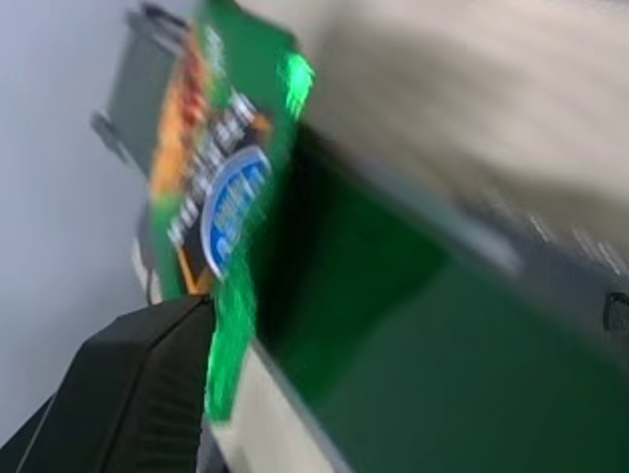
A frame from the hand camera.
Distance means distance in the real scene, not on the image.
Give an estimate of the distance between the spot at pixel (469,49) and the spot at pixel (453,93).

roughly 2.2 cm

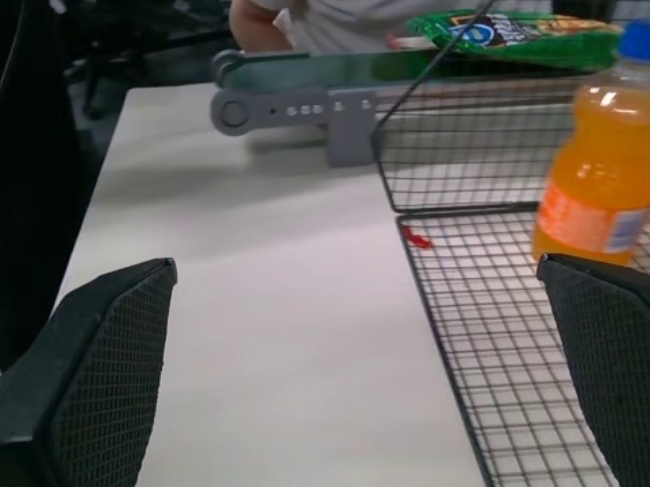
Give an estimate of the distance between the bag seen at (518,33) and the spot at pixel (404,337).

roughly 32.4 cm

